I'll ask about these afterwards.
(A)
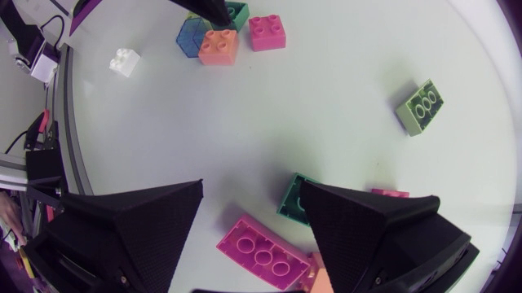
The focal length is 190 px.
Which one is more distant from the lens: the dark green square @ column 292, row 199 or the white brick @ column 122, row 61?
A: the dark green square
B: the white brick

B

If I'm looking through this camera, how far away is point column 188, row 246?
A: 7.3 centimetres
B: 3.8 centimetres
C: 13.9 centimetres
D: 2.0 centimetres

C

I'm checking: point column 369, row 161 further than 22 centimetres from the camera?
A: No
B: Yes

A

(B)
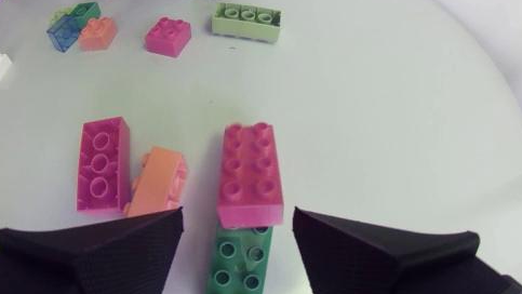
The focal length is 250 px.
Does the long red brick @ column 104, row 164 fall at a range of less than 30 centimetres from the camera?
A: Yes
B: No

A

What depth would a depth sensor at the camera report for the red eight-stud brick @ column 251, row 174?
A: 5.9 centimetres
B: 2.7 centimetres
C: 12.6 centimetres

C

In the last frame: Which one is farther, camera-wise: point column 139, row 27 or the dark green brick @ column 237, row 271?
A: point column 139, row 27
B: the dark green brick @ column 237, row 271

A

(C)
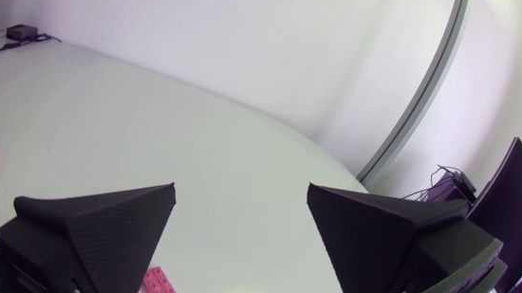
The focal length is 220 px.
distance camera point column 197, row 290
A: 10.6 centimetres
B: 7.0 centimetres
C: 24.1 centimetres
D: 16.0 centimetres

C

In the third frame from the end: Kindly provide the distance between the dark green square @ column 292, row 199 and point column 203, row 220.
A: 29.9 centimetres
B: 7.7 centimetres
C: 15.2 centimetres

B

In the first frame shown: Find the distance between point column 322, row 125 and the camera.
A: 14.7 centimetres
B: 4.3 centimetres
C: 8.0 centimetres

A

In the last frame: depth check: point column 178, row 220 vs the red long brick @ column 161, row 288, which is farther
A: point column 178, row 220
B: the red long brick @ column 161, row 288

A

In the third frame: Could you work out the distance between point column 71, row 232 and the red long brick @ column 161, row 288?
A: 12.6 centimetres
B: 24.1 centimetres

B

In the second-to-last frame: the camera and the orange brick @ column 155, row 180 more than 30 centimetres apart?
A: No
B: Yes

A

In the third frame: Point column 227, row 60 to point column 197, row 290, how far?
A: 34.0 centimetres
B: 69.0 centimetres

B

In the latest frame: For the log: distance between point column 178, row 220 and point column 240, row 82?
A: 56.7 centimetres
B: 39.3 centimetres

A

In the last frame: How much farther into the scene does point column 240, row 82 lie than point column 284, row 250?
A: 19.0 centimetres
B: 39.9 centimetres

B

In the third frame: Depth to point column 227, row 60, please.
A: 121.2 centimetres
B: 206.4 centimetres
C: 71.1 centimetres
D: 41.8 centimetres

C

